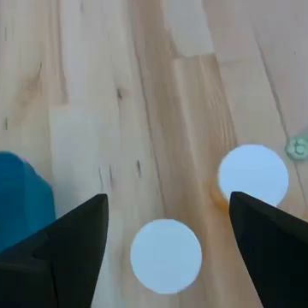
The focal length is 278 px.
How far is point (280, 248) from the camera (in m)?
0.072
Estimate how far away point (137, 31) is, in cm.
30.1
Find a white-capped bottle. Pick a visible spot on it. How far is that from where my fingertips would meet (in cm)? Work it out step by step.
Where the fingertips would meet: pixel (167, 205), depth ≈ 11.0 cm
White-capped bottle: pixel (165, 253), depth ≈ 17.6 cm
Forward = object depth − fingertip depth = 17.6 − 11.0 = 6.6 cm
Right of the fingertips ≈ 0.5 cm
Down from the fingertips ≈ 4.2 cm
Total distance = √(forward² + right² + down²) = √(6.6² + 0.5² + 4.2²) = 7.8 cm
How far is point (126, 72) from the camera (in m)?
0.288
